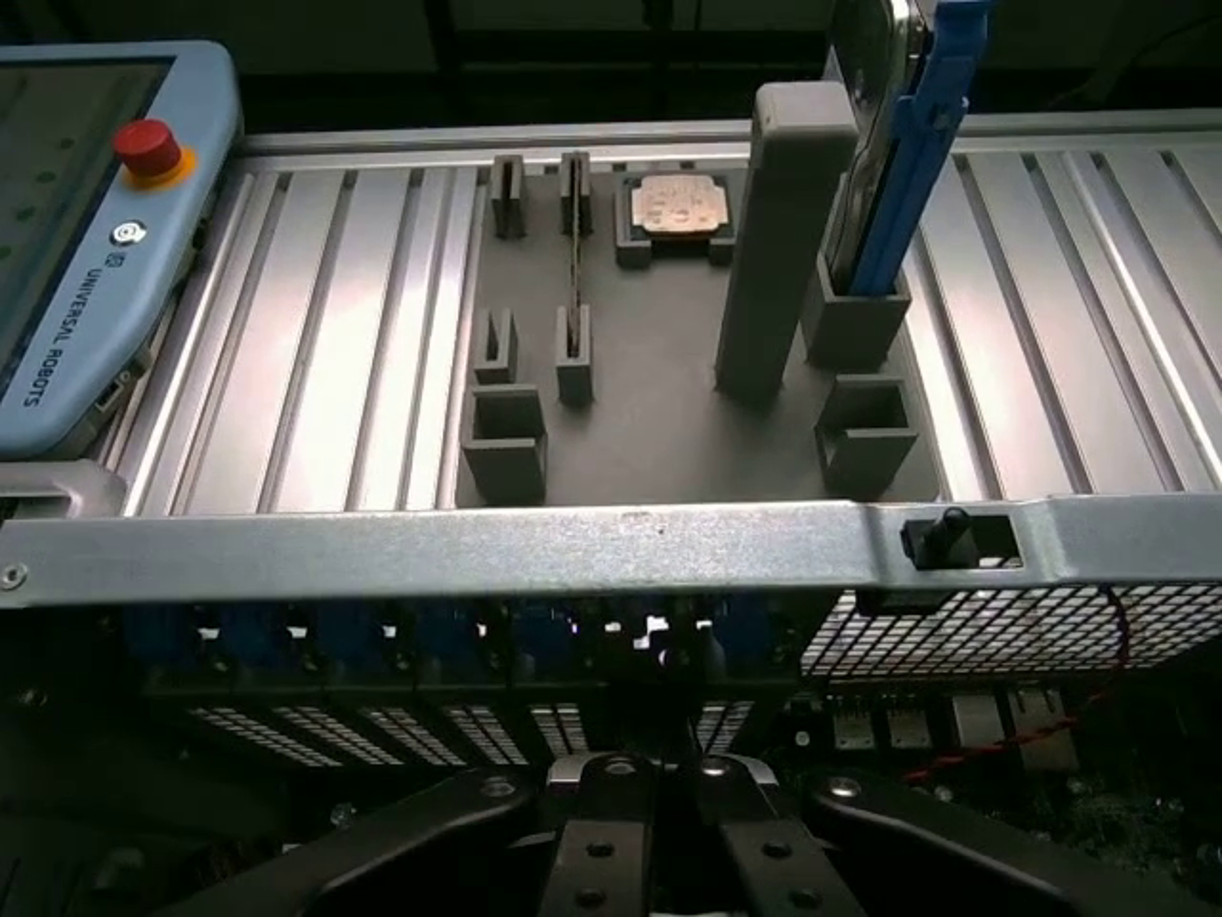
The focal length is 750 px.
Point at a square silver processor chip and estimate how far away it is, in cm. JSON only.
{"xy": [673, 205], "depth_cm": 39.7}
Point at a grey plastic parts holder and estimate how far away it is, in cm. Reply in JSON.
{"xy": [804, 128], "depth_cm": 22.9}
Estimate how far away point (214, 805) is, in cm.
20.4
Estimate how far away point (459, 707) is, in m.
0.176
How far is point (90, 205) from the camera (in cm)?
39.1
